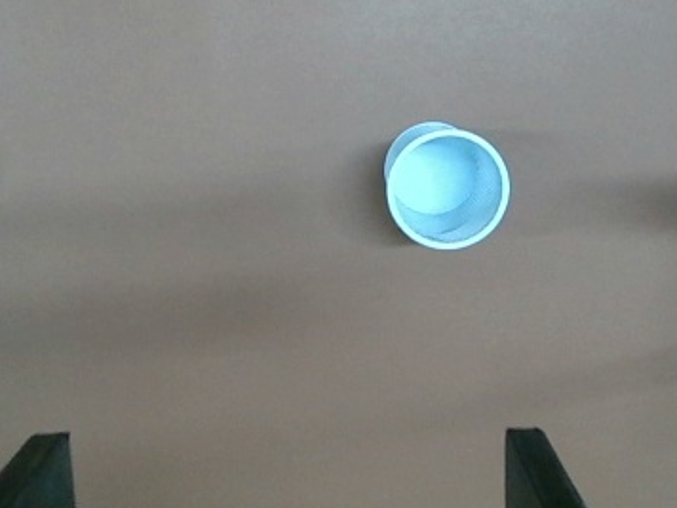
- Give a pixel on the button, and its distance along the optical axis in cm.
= Not in this picture
